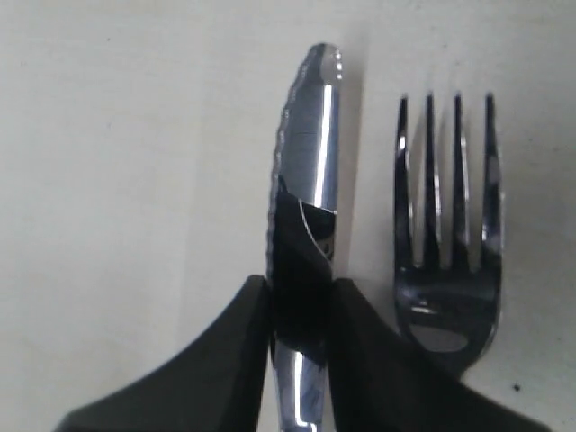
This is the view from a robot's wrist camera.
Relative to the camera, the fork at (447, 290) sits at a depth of 0.110 m.
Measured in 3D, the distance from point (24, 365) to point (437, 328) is 0.167 m.
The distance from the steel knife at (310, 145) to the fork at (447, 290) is 0.049 m.
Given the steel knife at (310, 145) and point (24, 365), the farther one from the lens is point (24, 365).
